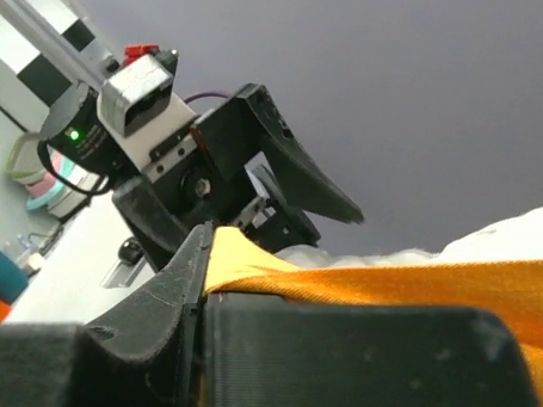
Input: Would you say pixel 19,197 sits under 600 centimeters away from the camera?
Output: yes
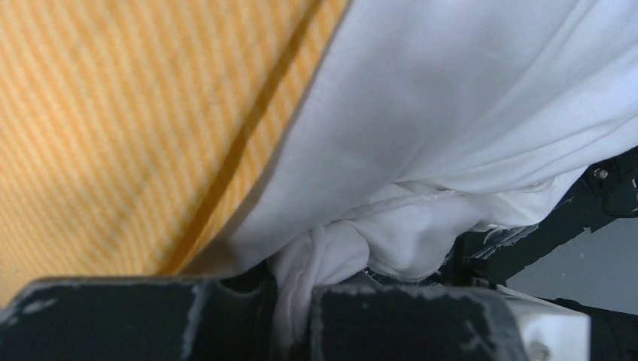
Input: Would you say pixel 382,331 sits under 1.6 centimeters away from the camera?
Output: no
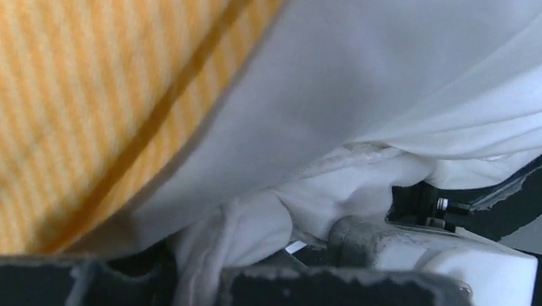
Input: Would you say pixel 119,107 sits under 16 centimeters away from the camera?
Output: yes
